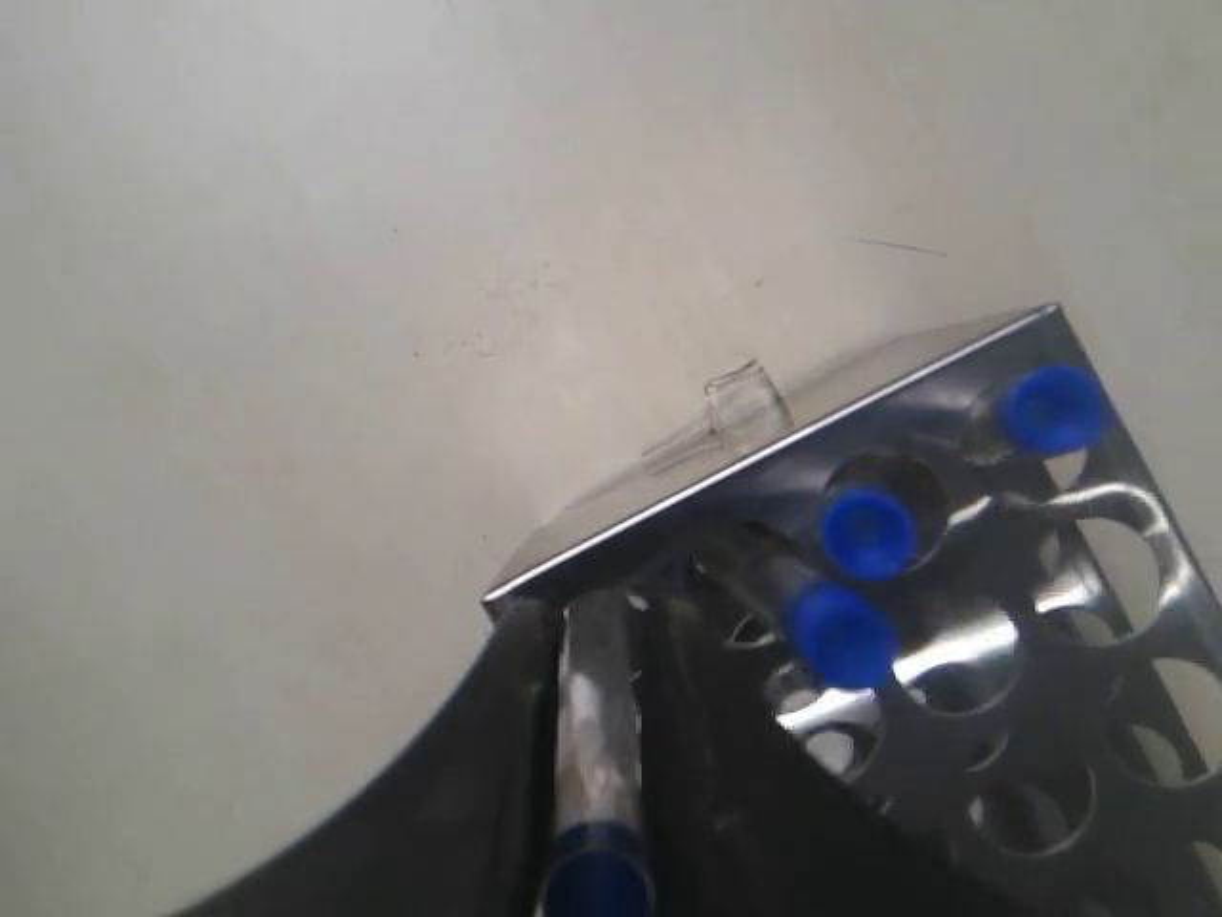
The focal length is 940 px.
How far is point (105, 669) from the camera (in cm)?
24.7
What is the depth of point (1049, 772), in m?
0.16
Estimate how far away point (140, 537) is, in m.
0.25
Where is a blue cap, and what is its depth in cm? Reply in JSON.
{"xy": [1054, 411], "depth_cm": 12.7}
